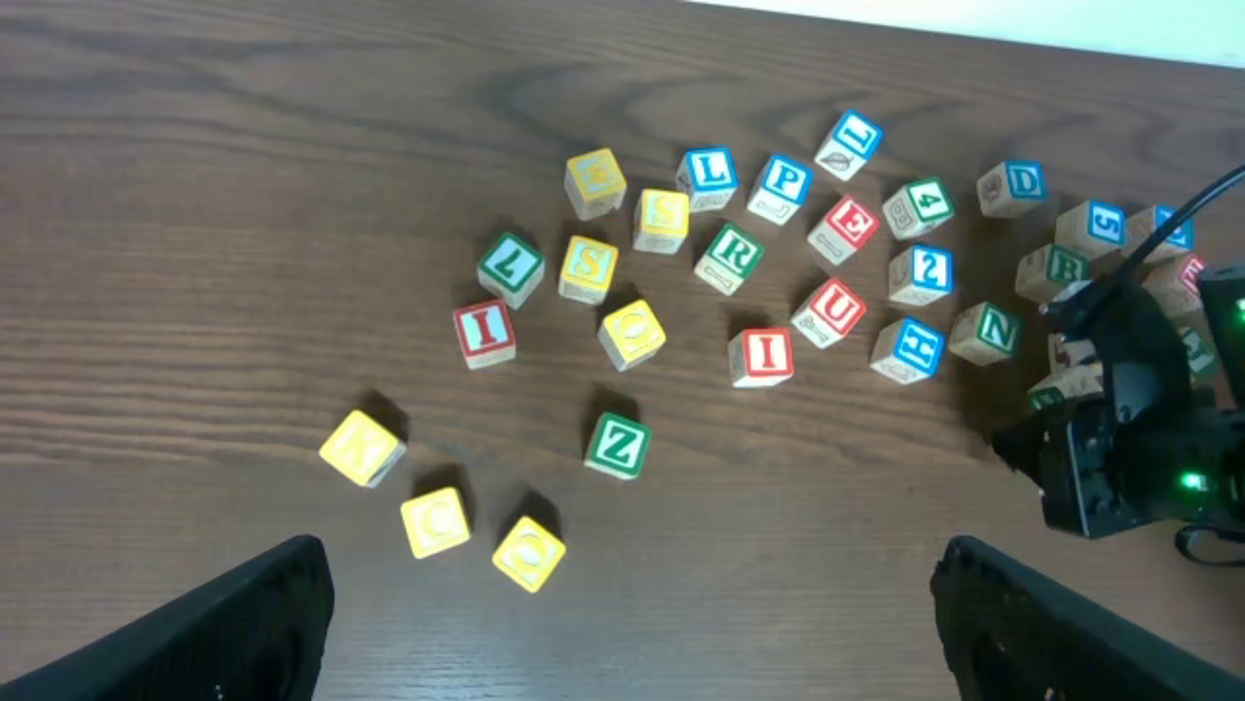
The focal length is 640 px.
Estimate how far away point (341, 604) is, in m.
0.34
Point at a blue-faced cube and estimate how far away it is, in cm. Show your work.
Location: (853, 139)
Edge pixels: (829, 133), (868, 159)
Size in pixels = √((868 - 829)² + (159 - 133)²) = 47 px
Real size ≈ 3.2 cm
Depth = focal length × real size / size in pixels = 640 × 3.2 / 47 = 43.6 cm
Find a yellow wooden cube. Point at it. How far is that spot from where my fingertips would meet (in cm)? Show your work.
Where the fingertips would meet: pixel (620, 574), depth ≈ 9.5 cm
Yellow wooden cube: pixel (434, 516), depth ≈ 33.5 cm
Forward = object depth - fingertip depth = 33.5 - 9.5 = 24.0 cm
Right of the fingertips ≈ -10.1 cm
Down from the fingertips ≈ 5.5 cm
Straight-line distance = √(forward² + right² + down²) = √(24.0² + (-10.1)² + 5.5²) = 26.6 cm
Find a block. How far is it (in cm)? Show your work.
Location: (759, 349)
Edge pixels: (730, 360), (792, 356)
Size in pixels = √((792 - 730)² + (360 - 356)²) = 62 px
Real size ≈ 3.8 cm
Depth = focal length × real size / size in pixels = 640 × 3.8 / 62 = 39.2 cm
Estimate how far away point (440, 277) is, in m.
0.40
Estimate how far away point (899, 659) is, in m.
0.39
